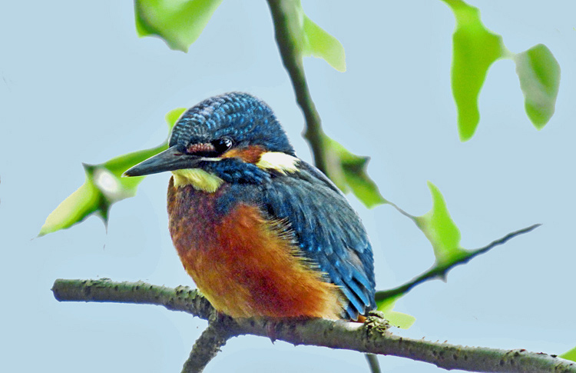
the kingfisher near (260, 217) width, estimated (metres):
0.062
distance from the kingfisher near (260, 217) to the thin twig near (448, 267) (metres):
0.073
